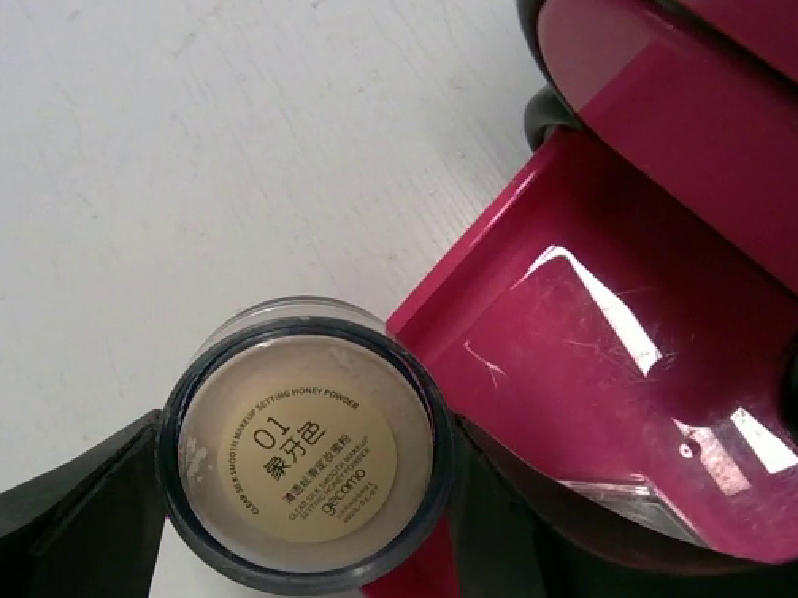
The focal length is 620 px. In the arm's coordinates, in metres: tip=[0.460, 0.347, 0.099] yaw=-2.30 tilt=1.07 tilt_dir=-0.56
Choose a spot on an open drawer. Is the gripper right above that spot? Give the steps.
Open drawer: at (622, 365)
Going straight down, the gripper lands at: (310, 427)
Error right in the image: about 0.080 m
Error up in the image: about 0.022 m
Image right, in the arm's axes = (cos(yaw), sin(yaw)) = (cos(-2.30), sin(-2.30)) = (-0.666, -0.746)
Image up, in the arm's axes = (-sin(yaw), cos(yaw)) = (0.746, -0.666)
Move = error right * image right + error up * image up = 0.080 * (-0.666, -0.746) + 0.022 * (0.746, -0.666) = (-0.037, -0.074) m
New position = tip + move = (0.460, 0.347) + (-0.037, -0.074) = (0.423, 0.273) m
Distance to move = sqrt((-0.037)^2 + (-0.074)^2) = 0.083 m
Lined up (within 0.02 m)? 0.083 >= 0.02, so no
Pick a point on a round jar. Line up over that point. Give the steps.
Round jar: at (300, 454)
Going straight down, the gripper lands at: (310, 427)
Error right in the image: about 0.008 m
Error up in the image: about -0.006 m
Image right, in the arm's axes = (cos(yaw), sin(yaw)) = (cos(-2.30), sin(-2.30)) = (-0.666, -0.746)
Image up, in the arm's axes = (-sin(yaw), cos(yaw)) = (0.746, -0.666)
Move = error right * image right + error up * image up = 0.008 * (-0.666, -0.746) + (-0.006) * (0.746, -0.666) = (-0.010, -0.002) m
New position = tip + move = (0.460, 0.347) + (-0.010, -0.002) = (0.450, 0.345) m
Distance to move = sqrt((-0.010)^2 + (-0.002)^2) = 0.010 m
Lined up before moving (within 0.02 m)? 0.010 < 0.02, so yes
